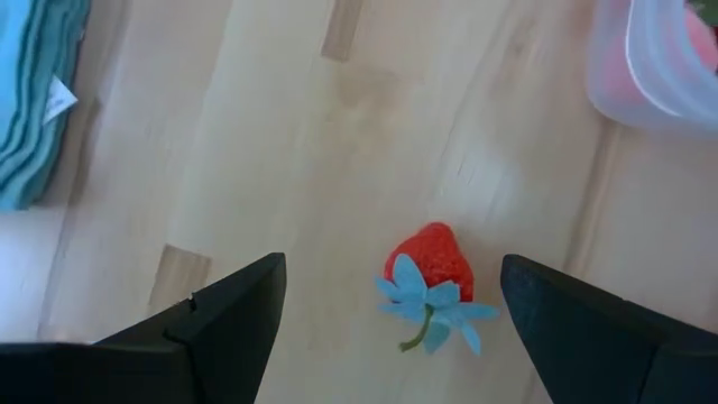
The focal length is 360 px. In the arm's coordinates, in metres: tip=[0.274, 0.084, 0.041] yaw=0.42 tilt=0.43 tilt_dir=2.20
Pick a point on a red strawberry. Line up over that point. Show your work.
Red strawberry: pixel (430, 247)
Where the gripper would land: (396, 262)
Error right in the picture ≈ 0.013 m
Error up in the picture ≈ 0.005 m
Picture right, in the arm's axes = (cos(yaw), sin(yaw)) = (cos(0.42), sin(0.42)) = (0.913, 0.408)
Picture up, in the arm's axes = (-sin(yaw), cos(yaw)) = (-0.408, 0.913)
Move = error right × picture right + error up × picture up = 0.013 × (0.913, 0.408) + 0.005 × (-0.408, 0.913) = (0.010, 0.010) m
Goal = tip + move = (0.274, 0.084) + (0.010, 0.010) = (0.284, 0.094) m
Distance to move = √(0.010² + 0.010²) = 0.014 m
Lined up before moving (within 0.02 m)? 0.014 < 0.02, so yes
